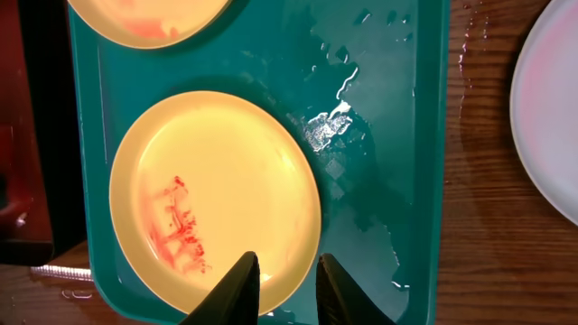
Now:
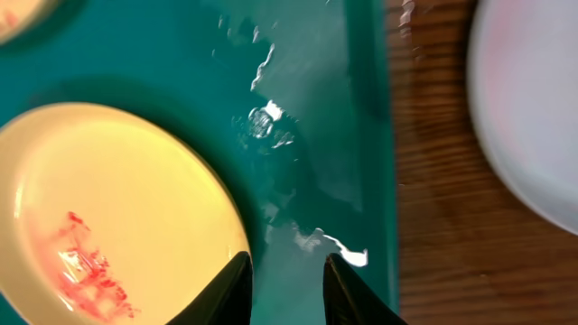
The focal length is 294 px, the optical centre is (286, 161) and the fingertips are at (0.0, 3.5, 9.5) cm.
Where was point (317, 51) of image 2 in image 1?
[392, 75]
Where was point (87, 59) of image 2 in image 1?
[221, 62]
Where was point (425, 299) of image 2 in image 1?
[458, 289]
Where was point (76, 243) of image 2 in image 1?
[174, 202]
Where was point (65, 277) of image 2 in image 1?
[158, 230]
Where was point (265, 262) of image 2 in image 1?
[327, 235]
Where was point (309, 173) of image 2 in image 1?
[373, 166]
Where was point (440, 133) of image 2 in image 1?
[482, 146]
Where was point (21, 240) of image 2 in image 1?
[132, 195]
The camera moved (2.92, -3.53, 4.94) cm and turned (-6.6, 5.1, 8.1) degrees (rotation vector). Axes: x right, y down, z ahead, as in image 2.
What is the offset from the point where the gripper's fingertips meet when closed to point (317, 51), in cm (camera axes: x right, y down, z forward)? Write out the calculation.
In image 1: (392, 75)
Lens distortion: small
Corrected for the turn = (392, 75) rotated by (6.6, -5.1, -8.1) degrees = (352, 27)
Disparity in x = 352 - 317 = 35 px
Pixels from centre = 352 - 286 = 66 px
Depth = (focal length * move right - pixels from centre * move ahead) / disparity = (294 * 2.92 - 66 * 4.94) / 35 = (858.48 - 326.04) / 35 = 532.44 / 35 = 15.2 cm
Right of the camera = (x - centre x) * depth / focal length = (317 - 286) * 15.2 / 294 = 1.6 cm
Down from the camera = (y - centre y) * depth / focal length = (51 - 161) * 15.2 / 294 = -5.7 cm
From the fingertips = (right, down, depth) - fingertips = (1.6, -5.7, 15.2) - (0.0, 3.5, 9.5) = (1.6, -9.2, 5.7) cm
Would closing now pinch that exact spot? no
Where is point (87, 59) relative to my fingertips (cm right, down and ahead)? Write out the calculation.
In image 1: (221, 62)
Lens distortion: small
Corrected for the turn = (221, 62) rotated by (6.6, -5.1, -8.1) degrees = (172, 32)
Disparity in x = 172 - 87 = 85 px
Pixels from centre = 172 - 286 = -114 px
Depth = (focal length * move right - pixels from centre * move ahead) / disparity = (294 * 2.92 - (-114) * 4.94) / 85 = (858.48 - (-563.16)) / 85 = 1421.64 / 85 = 16.7 cm
Right of the camera ≈ -11.5 cm
Down from the camera ≈ -5.9 cm
From the fingertips = (right, down, depth) - fingertips = (-11.5, -5.9, 16.7) - (0.0, 3.5, 9.5) = (-11.5, -9.4, 7.2) cm
Would closing now pinch that exact spot? no
